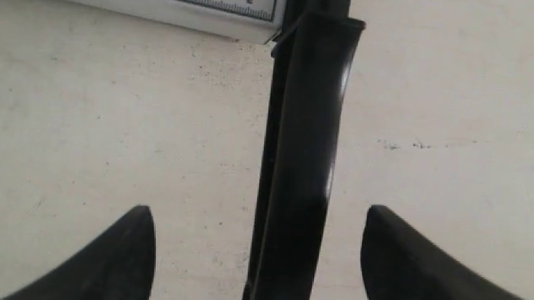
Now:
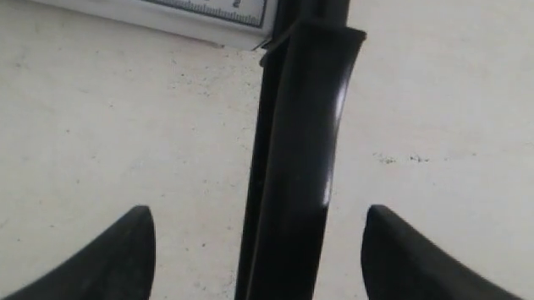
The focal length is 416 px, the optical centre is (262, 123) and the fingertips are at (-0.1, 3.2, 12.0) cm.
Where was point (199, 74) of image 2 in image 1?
[215, 66]
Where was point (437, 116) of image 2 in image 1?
[439, 105]
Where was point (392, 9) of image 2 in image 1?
[395, 5]
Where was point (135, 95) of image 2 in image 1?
[159, 85]
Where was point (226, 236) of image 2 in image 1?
[241, 215]
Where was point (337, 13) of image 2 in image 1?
[339, 6]
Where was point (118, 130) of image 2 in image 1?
[143, 117]
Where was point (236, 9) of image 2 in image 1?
[250, 5]
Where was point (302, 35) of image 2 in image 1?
[308, 26]
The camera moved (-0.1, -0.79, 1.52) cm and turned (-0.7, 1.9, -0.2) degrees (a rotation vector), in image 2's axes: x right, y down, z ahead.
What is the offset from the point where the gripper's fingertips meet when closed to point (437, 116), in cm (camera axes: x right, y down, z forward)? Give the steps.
Match in image 1: (439, 105)
Lens distortion: small
Corrected for the turn = (439, 105) rotated by (0.7, -1.9, 0.2) degrees = (423, 101)
Shift in y = 101 − 116 = -15 px
Pixels from centre = 101 − 123 = -22 px
Depth = (focal length × move down − pixels from centre × move ahead) / shift = (416 × (-0.79) − (-22) × 1.52) / (-15) = (-328.64 − (-33.44)) / (-15) = -295.2 / (-15) = 19.7 cm
Right of the camera = (x − centre x) × depth / focal length = (437 − 262) × 19.7 / 416 = 8.3 cm
Down from the camera = (y − centre y) × depth / focal length = (116 − 123) × 19.7 / 416 = -0.3 cm
From the fingertips = (right, down, depth) − fingertips = (8.3, -0.3, 19.7) − (-0.1, 3.2, 12.0) = (8.4, -3.5, 7.7) cm
If I closed now, would that point be between the fingertips? no
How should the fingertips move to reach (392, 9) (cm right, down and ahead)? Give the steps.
Match in image 1: (395, 5)
Lens distortion: small
Corrected for the turn = (395, 5) rotated by (0.7, -1.9, 0.2) degrees = (381, 1)
Shift in x = 381 − 392 = -11 px
Pixels from centre = 381 − 262 = 119 px
Depth = (focal length × move right − pixels from centre × move ahead) / shift = (416 × (-0.1) − 119 × 1.52) / (-11) = (-41.6 − 180.88) / (-11) = -222.48 / (-11) = 20.2 cm
Right of the camera = (x − centre x) × depth / focal length = (392 − 262) × 20.2 / 416 = 6.3 cm
Down from the camera = (y − centre y) × depth / focal length = (9 − 123) × 20.2 / 416 = -5.5 cm
From the fingertips = (right, down, depth) − fingertips = (6.3, -5.5, 20.2) − (-0.1, 3.2, 12.0) = (6.4, -8.7, 8.2) cm
If I closed now, would that point be between the fingertips? no
